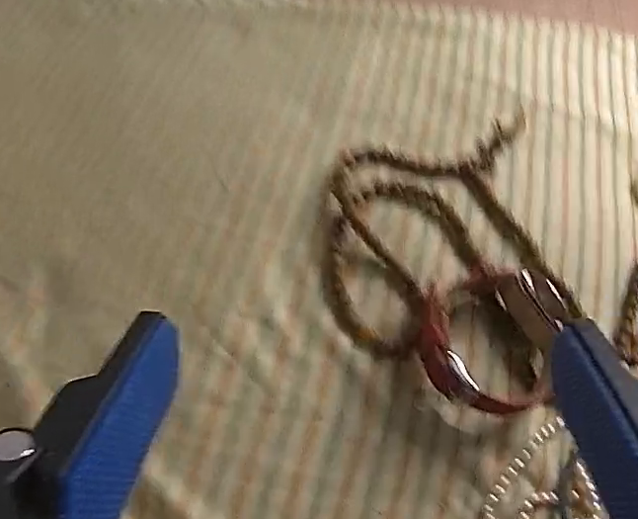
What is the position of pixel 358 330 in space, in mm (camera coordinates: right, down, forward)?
(15, 28, 241)

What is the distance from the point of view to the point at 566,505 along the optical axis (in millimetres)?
211

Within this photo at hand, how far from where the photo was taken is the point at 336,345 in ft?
0.789

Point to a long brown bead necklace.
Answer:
(407, 185)

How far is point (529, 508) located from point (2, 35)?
35.8cm

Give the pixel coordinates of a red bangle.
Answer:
[481,343]

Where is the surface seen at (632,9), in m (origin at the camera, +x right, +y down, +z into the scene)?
(0.208, -0.160, 0.339)

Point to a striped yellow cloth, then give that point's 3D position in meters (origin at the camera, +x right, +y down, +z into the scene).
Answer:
[180,155], at (-0.065, -0.047, 0.274)

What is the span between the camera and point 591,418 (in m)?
0.088

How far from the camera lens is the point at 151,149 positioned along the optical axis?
276mm

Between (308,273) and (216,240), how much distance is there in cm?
4.2

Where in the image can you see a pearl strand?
[520,516]

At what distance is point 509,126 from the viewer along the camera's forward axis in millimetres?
289

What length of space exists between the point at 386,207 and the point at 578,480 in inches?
5.67

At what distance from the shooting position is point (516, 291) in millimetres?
234

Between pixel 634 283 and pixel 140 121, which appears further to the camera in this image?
pixel 140 121

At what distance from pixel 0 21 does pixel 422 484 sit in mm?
332

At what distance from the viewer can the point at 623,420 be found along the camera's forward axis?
0.079 m

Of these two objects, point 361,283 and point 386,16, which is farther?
point 386,16

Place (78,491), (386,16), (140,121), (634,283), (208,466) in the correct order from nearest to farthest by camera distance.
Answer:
(78,491) → (208,466) → (634,283) → (140,121) → (386,16)

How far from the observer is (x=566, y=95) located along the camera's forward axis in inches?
11.75
